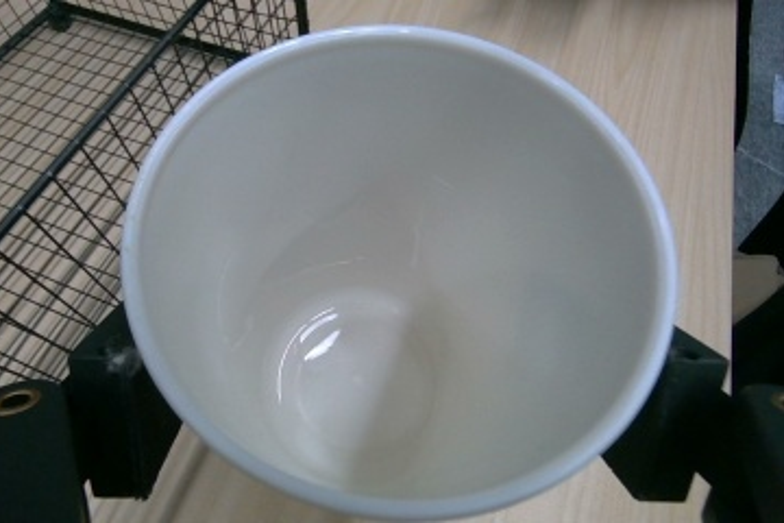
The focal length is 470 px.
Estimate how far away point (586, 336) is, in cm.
6.5
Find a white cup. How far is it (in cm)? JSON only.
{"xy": [399, 271], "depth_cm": 12.3}
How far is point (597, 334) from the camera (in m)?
0.062
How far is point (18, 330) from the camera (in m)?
0.219
